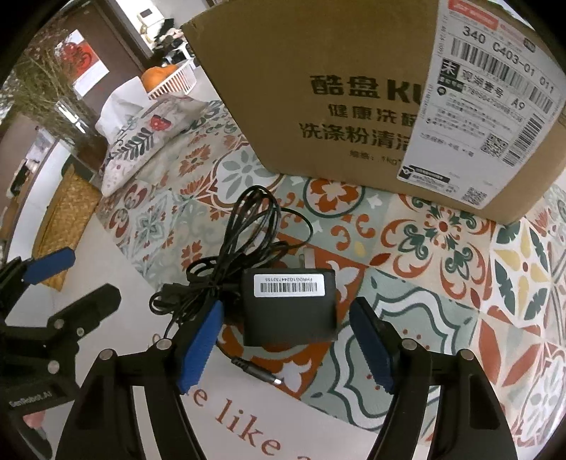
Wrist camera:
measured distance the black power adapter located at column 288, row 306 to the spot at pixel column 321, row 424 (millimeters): 88
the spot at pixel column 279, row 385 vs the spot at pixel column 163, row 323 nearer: spot at pixel column 279, row 385
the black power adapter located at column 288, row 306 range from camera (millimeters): 108
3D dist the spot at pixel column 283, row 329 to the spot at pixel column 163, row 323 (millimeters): 131
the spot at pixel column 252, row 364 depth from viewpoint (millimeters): 118
